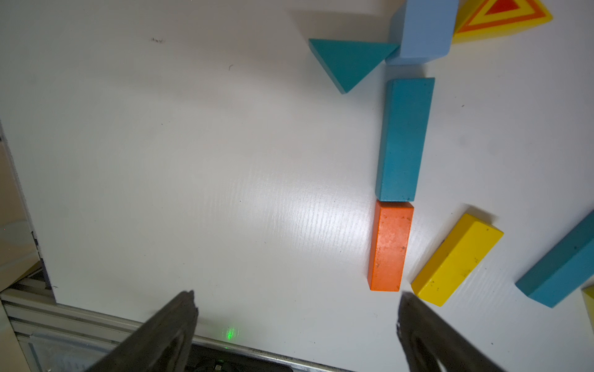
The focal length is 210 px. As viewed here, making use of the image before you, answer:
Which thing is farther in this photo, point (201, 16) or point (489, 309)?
point (489, 309)

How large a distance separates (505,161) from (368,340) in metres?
0.232

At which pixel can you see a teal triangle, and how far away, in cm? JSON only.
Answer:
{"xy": [347, 61], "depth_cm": 13.5}

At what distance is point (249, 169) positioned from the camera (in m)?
0.196

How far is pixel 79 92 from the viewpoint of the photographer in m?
0.186

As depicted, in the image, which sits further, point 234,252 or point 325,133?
point 234,252

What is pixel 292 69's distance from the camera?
16.6cm

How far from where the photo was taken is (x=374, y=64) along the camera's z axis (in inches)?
5.28

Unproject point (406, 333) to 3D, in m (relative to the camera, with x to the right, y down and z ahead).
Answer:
(0.047, 0.059, 0.088)

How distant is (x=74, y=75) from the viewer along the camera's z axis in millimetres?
182

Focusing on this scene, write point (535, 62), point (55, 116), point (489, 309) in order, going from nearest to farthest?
1. point (535, 62)
2. point (55, 116)
3. point (489, 309)

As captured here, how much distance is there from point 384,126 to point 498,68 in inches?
3.45

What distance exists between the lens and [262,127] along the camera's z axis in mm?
182

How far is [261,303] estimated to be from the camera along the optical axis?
251 millimetres

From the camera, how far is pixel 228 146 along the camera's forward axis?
0.625ft

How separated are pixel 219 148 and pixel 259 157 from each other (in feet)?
0.126

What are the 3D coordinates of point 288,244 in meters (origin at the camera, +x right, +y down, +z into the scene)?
(-0.009, 0.058, 0.220)

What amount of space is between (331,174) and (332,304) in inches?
5.86
